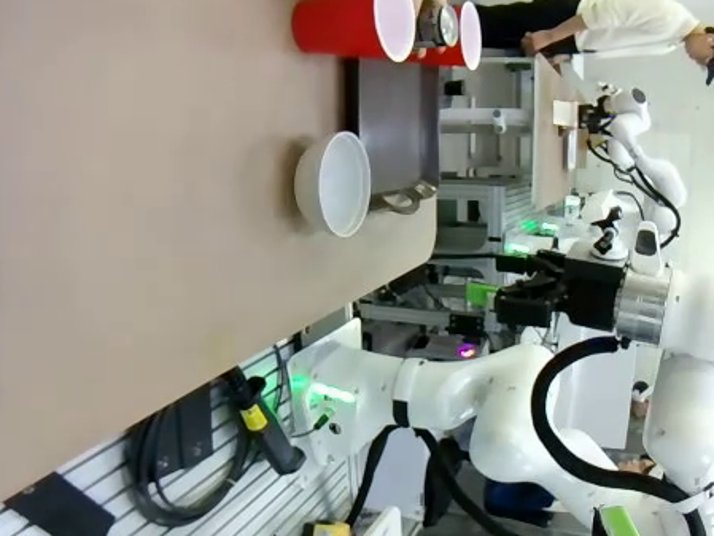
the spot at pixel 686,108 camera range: 359.8 cm.
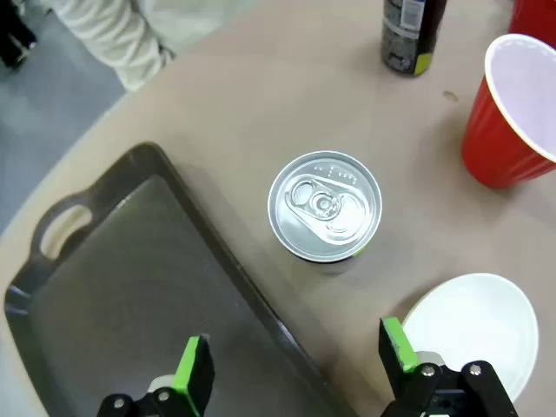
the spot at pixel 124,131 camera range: 27.2 cm.
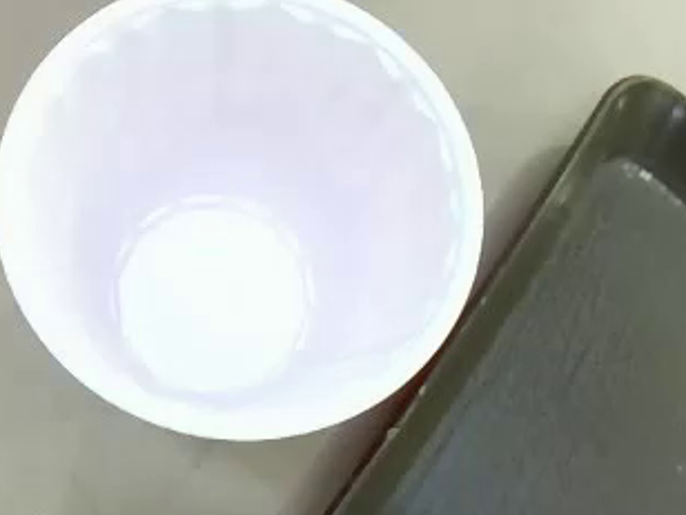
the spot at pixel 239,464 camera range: 24.0 cm.
